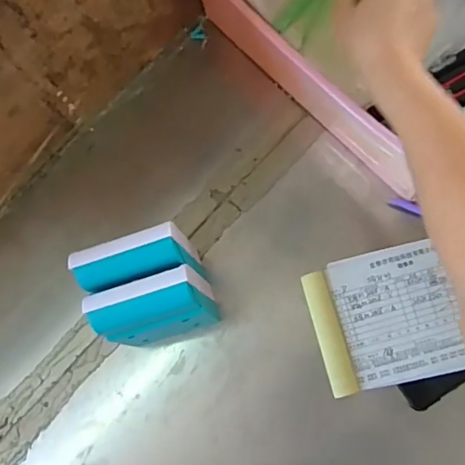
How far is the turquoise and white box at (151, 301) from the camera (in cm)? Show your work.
Endpoints: (92, 330), (212, 291)
Physical size ≈ 12.8 cm
Apparent size = √((212 - 92)² + (330 - 291)²) = 126 px
Focal length ≈ 500 px
Depth = focal length × physical size / apparent size = 500 × 12.8 / 126 = 50.8 cm
